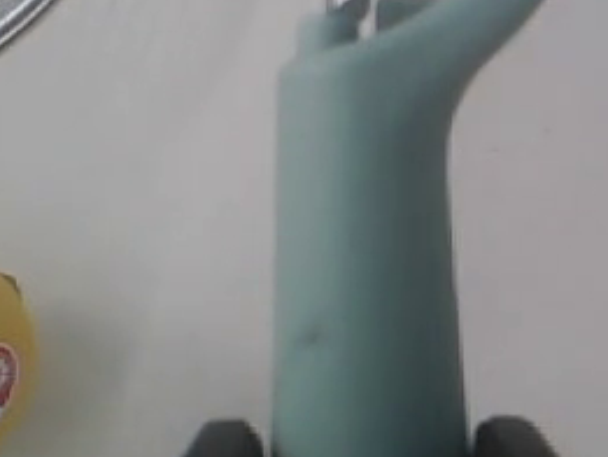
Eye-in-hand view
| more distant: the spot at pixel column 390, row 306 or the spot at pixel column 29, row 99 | the spot at pixel column 29, row 99 |
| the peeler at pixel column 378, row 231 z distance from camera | 4.6 inches |
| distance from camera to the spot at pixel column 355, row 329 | 4.5 inches |
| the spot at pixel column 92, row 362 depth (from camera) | 13.1 inches |
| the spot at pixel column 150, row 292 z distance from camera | 13.3 inches |
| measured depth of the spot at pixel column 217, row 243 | 13.6 inches |
